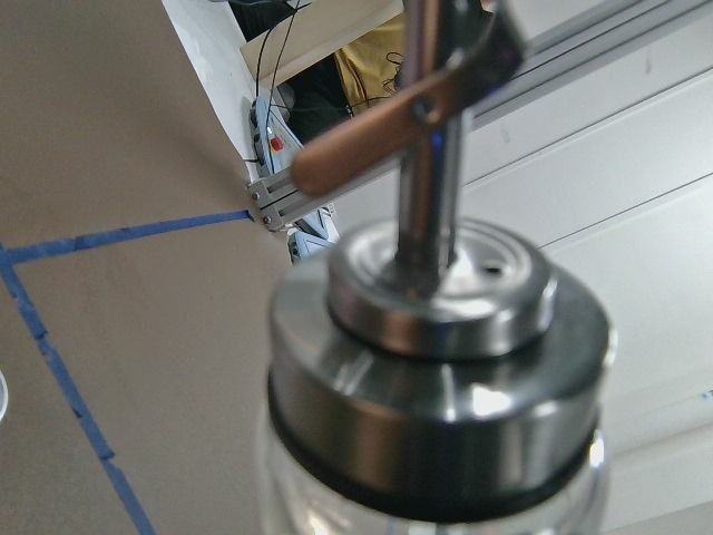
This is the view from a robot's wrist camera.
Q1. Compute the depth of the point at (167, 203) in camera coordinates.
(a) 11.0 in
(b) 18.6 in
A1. b

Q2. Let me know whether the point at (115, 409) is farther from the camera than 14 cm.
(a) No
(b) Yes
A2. b

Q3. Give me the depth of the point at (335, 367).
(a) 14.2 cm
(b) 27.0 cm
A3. a

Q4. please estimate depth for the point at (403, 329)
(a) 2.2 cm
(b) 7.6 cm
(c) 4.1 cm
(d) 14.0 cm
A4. d

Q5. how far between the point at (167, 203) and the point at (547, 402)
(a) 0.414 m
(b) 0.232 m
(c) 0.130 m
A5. a

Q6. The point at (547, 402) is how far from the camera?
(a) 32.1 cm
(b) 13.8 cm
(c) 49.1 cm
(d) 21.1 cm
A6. b

